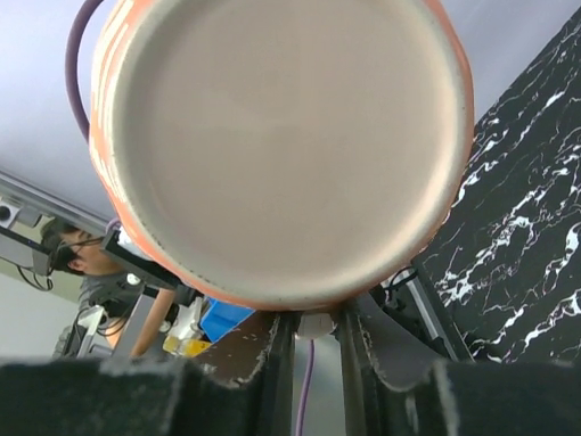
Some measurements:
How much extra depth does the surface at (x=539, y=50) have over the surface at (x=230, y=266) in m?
0.59 m

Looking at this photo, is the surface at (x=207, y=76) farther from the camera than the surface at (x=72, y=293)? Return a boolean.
false

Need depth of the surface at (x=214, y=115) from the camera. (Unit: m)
0.08 m

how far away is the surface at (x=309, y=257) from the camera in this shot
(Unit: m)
0.09 m

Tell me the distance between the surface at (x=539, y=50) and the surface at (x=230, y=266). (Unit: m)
0.77 m

